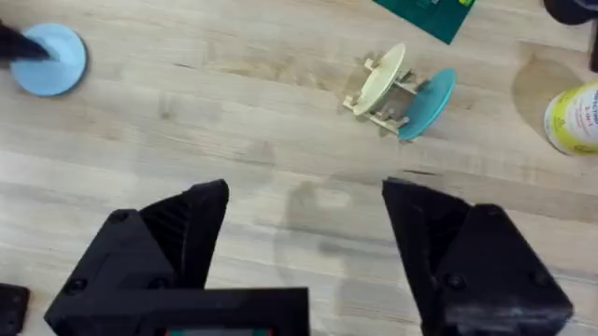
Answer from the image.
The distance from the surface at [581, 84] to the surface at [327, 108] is 40.9 centimetres.
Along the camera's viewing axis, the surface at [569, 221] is 52.9 centimetres out.
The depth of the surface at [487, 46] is 54.9 centimetres.
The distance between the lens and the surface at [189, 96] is 53.8 centimetres.
